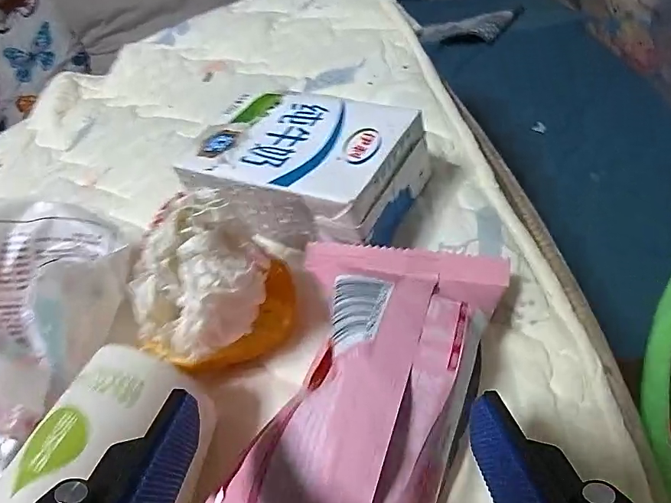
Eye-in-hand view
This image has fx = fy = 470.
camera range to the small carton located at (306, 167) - 18.7 cm
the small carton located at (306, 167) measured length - 10.8 cm
